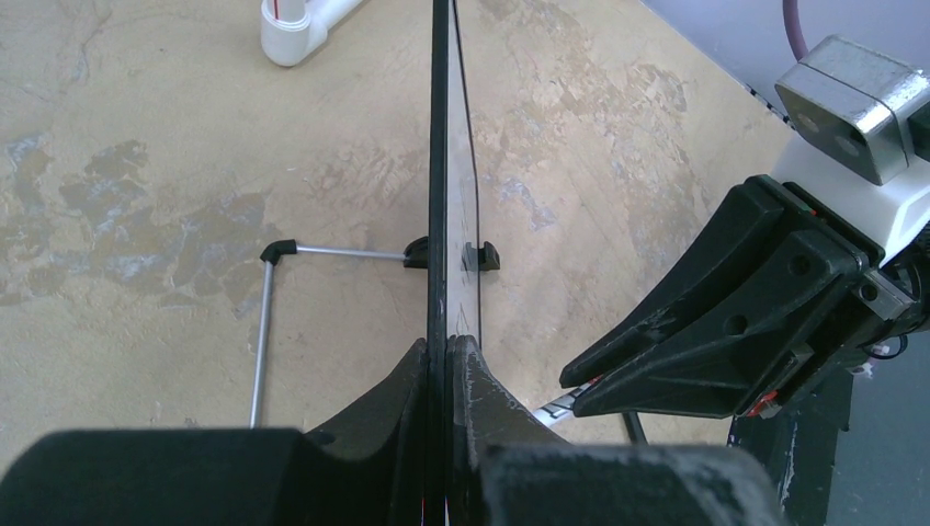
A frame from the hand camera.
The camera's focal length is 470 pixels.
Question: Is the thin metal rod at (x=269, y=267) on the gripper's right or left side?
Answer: Left.

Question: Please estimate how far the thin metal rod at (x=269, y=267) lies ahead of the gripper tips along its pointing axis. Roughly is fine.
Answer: Approx. 5 inches.

